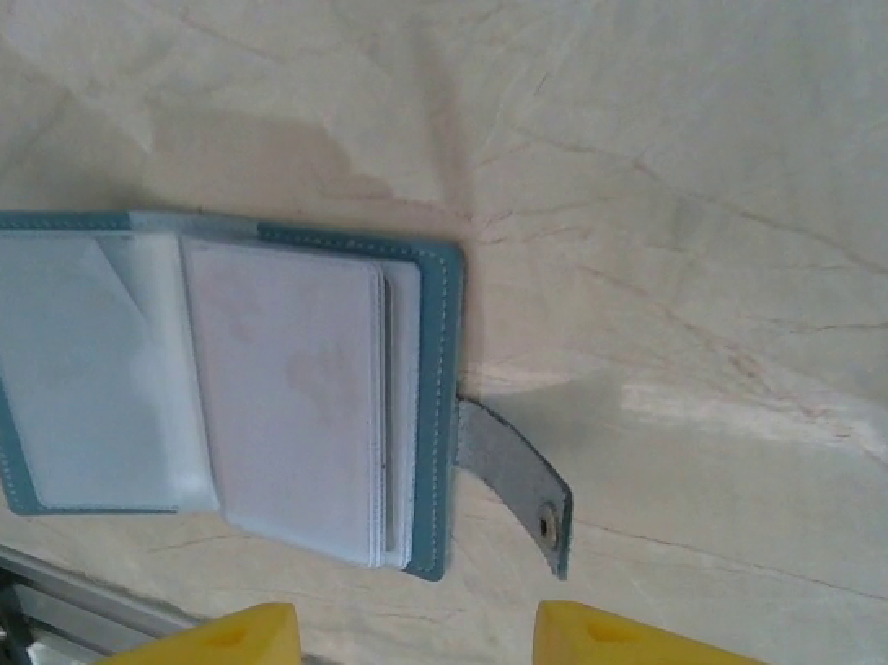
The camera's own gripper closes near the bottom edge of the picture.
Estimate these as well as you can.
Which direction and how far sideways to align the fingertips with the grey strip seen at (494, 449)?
right by 0.021 m

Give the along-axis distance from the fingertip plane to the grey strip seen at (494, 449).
0.074 m

